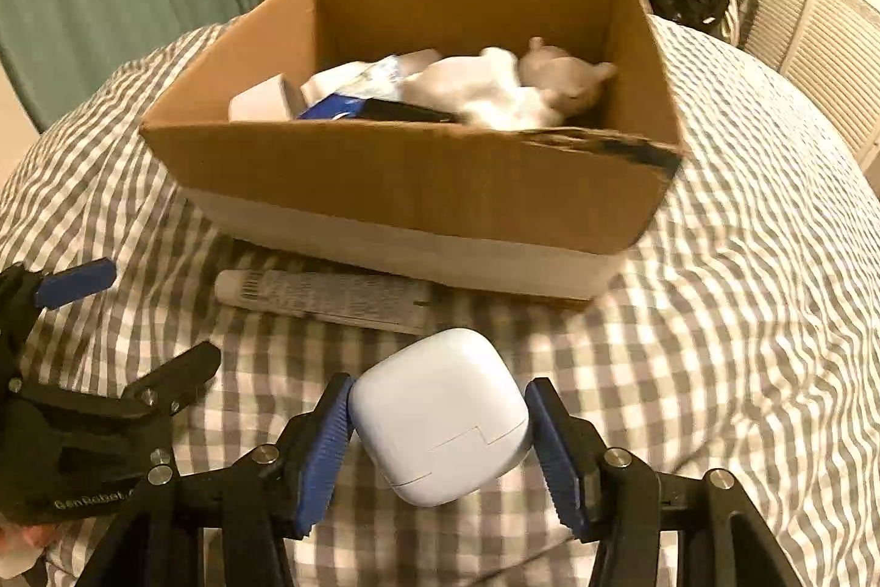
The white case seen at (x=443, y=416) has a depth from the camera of ten centimetres.
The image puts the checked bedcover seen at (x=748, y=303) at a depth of sixteen centimetres.
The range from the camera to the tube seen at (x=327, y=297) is eighteen centimetres.
